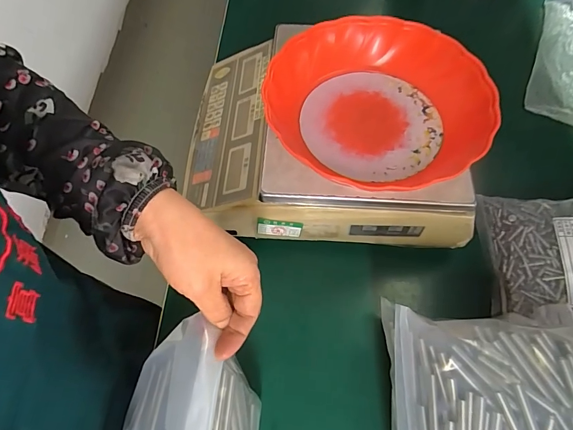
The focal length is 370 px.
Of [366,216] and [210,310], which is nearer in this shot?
[210,310]

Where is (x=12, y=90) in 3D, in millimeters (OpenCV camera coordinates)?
(-181, -82, 243)

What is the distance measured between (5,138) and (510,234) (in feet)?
1.59

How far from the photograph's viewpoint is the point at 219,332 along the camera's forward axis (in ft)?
0.90

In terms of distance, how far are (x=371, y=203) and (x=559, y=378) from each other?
0.653 feet

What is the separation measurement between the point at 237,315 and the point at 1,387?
142 millimetres

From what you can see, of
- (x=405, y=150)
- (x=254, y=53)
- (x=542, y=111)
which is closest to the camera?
(x=405, y=150)

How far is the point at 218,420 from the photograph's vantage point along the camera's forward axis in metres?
0.28

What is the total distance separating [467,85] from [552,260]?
0.21m

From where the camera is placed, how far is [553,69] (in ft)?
1.93

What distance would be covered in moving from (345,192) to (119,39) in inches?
78.37

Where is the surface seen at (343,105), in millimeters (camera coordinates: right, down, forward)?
(60, -116, 390)

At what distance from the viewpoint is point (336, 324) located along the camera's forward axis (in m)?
0.41

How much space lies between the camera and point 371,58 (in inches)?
16.05

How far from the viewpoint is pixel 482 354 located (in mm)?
297

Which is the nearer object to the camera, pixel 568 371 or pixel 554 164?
pixel 568 371

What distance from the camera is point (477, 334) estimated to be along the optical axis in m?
0.30

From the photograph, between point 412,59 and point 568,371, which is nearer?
point 568,371

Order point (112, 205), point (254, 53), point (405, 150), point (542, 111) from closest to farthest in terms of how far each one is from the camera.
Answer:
point (112, 205) < point (405, 150) < point (254, 53) < point (542, 111)

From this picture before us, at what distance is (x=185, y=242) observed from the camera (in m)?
0.24

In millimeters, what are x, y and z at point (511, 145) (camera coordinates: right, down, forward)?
(361, -112, 591)

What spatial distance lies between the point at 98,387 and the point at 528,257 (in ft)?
1.42

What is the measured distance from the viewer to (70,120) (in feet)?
0.81
